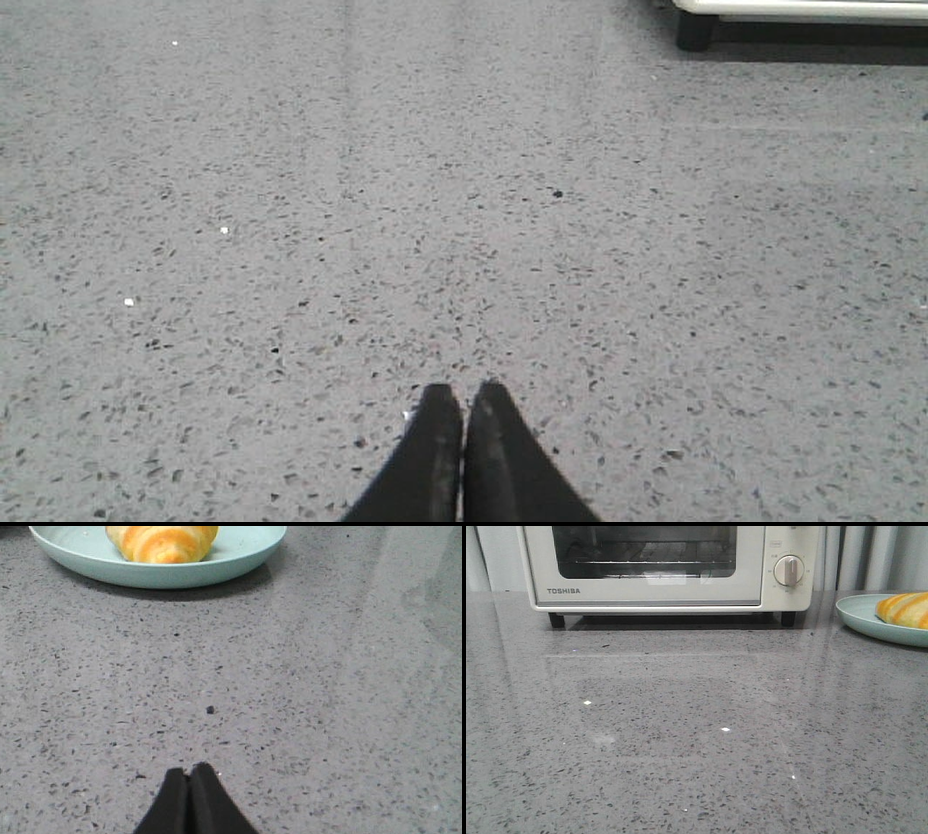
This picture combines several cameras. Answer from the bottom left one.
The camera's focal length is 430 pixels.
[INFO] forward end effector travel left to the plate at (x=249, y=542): 11 in.
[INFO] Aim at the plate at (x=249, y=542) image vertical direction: Up.
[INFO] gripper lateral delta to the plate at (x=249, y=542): Right 2 in.
